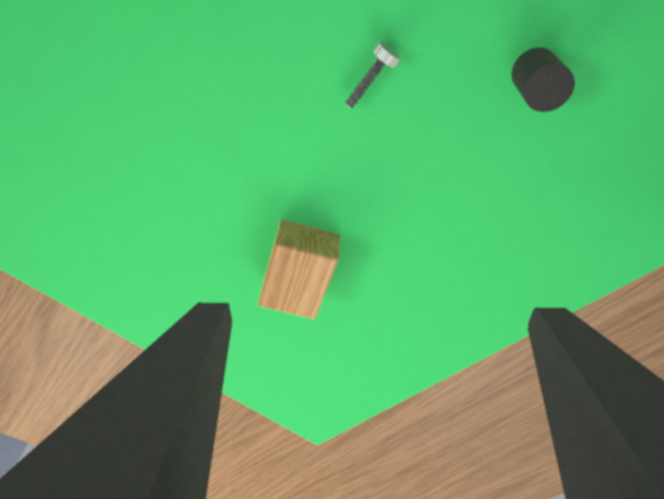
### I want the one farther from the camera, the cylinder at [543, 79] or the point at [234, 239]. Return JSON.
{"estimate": "point at [234, 239]"}

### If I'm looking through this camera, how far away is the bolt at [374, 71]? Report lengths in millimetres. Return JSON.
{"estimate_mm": 262}

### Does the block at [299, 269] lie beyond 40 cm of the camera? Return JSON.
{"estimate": false}

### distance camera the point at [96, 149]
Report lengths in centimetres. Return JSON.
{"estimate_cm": 31.1}

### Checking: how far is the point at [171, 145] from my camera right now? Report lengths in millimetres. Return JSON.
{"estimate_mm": 307}

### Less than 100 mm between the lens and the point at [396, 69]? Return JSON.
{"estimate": false}

